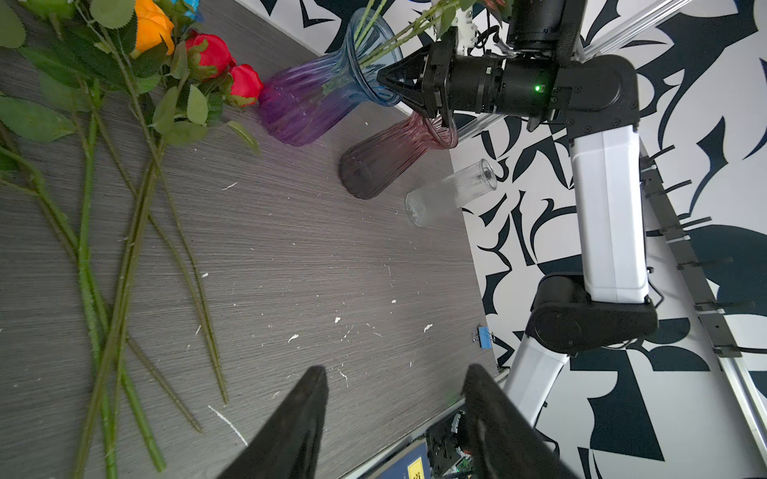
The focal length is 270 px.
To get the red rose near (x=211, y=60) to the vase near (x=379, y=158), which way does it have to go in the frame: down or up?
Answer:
Down
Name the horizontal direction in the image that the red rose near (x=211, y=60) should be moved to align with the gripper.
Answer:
Right
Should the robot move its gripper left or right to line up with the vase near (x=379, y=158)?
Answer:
Left
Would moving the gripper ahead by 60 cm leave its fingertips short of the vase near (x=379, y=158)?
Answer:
No
